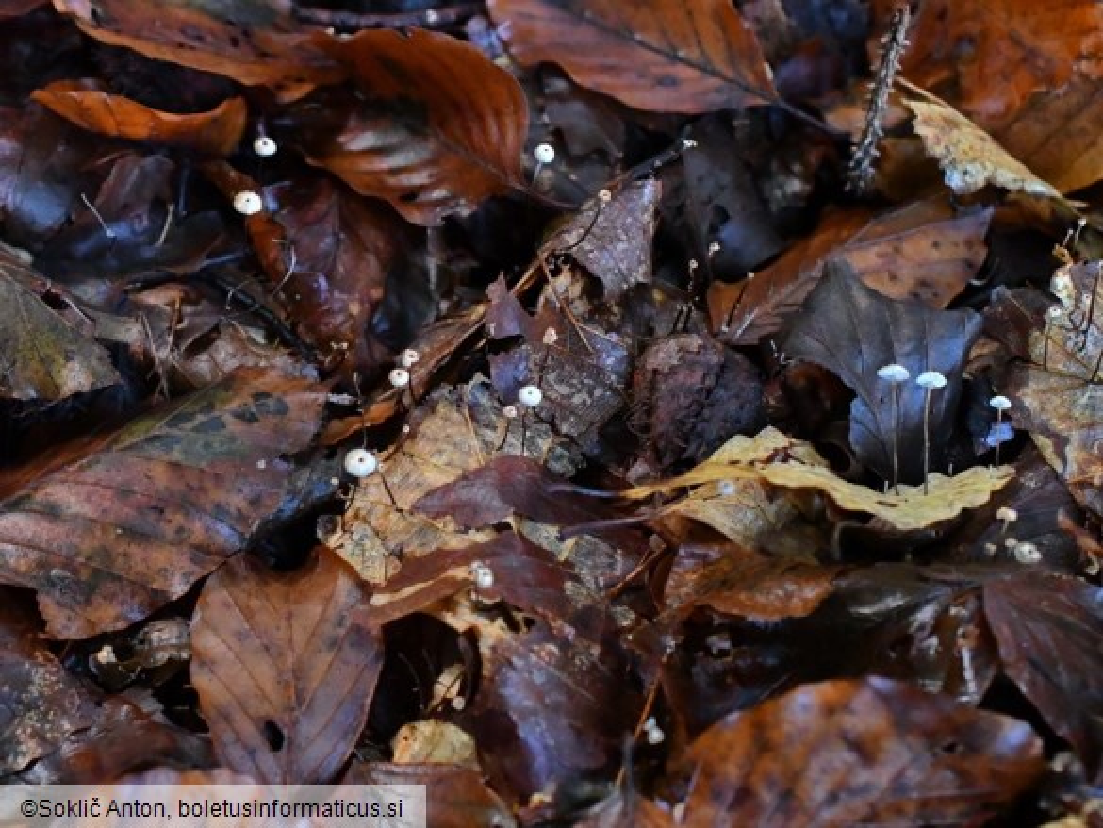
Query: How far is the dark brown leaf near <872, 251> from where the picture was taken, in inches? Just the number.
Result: 13
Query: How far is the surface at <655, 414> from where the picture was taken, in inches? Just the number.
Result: 12
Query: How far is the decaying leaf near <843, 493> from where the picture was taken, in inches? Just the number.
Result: 11
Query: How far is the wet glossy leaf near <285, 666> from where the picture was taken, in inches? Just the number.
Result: 11
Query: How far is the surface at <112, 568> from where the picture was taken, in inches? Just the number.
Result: 11
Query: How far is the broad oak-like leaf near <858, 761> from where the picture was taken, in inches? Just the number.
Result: 10
